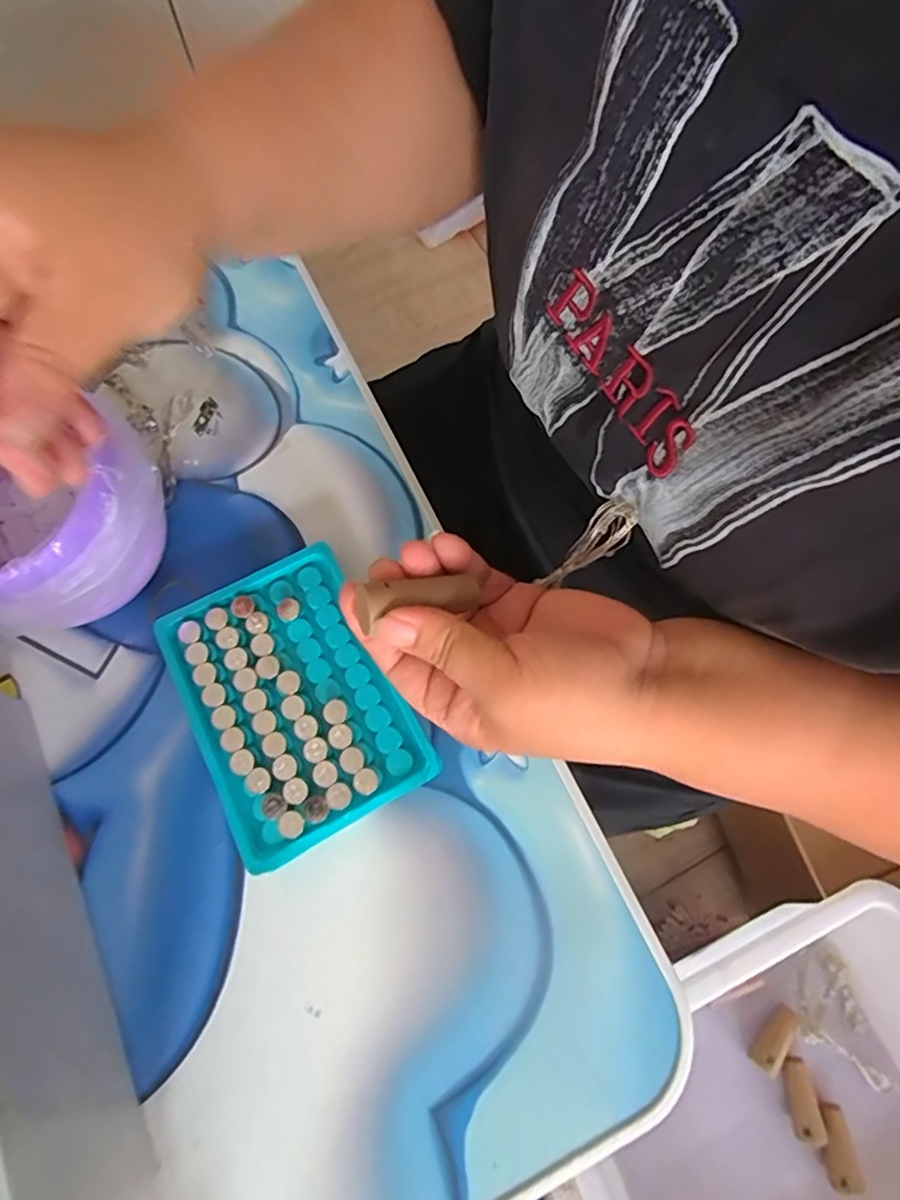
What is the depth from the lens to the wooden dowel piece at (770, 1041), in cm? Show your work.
Edges: (792, 1010), (760, 1068)
Real size across the view: about 5.2 cm
Apparent size = sqrt((792 - 760)^2 + (1068 - 1010)^2) = 66 px
Focal length: about 580 px
Distance from the camera = focal length * real size / apparent size = 580 * 5.2 / 66 = 45.7 cm
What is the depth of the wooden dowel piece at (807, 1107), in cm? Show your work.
Edges: (792, 1054), (813, 1147)
Real size across the view: about 7.2 cm
Apparent size = sqrt((813 - 792)^2 + (1147 - 1054)^2) = 95 px
Distance from the camera = focal length * real size / apparent size = 580 * 7.2 / 95 = 44.0 cm
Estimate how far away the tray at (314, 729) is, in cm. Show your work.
Edges: (224, 588), (344, 828)
Real size across the view: about 13.3 cm
Apparent size = sqrt((344 - 224)^2 + (828 - 588)^2) = 268 px
Distance from the camera = focal length * real size / apparent size = 580 * 13.3 / 268 = 28.8 cm
